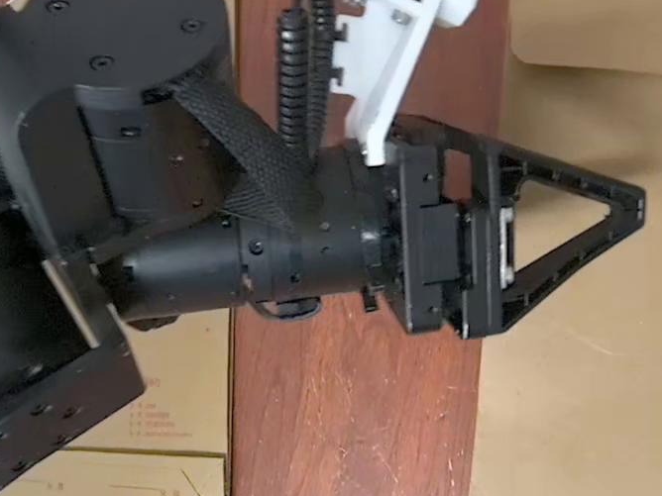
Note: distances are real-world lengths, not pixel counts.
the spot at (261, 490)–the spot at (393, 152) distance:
24.1cm
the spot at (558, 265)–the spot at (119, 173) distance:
16.7cm
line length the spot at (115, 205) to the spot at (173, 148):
2.5cm
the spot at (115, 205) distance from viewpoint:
21.3cm
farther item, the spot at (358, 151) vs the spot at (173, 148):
the spot at (358, 151)
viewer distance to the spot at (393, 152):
23.7cm
